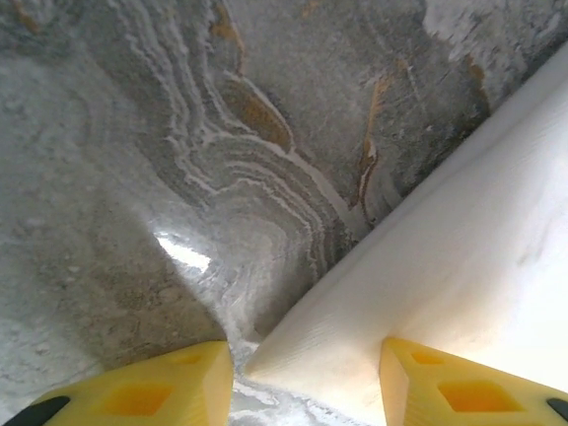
Prompt: Is pixel (442, 311) farther from the camera than pixel (10, 319), or is it the other way around?
Response: pixel (442, 311)

Prompt: Does the camera see pixel (1, 289) from a shorter distance than pixel (261, 355)? Reply YES or NO.
Response: YES

Prompt: Checking: how far is pixel (442, 311) from pixel (1, 289)? (Unit: metres) Just the number.
Response: 0.09

Prompt: How far does pixel (6, 239) lie from the point of view of this shot? (Unit: metres) Just the number.
Response: 0.06

Prompt: Tell me how far it is between pixel (305, 194) and pixel (10, 319). (Unit: metres) Just the number.
Response: 0.06

Prompt: Find the real distance, not the image one, between pixel (6, 239) and pixel (261, 355). (Unit: metres) Just the number.
Response: 0.06

Prompt: Camera-to-pixel (394, 396) range? (Unit: metres) Just the number.
Response: 0.08

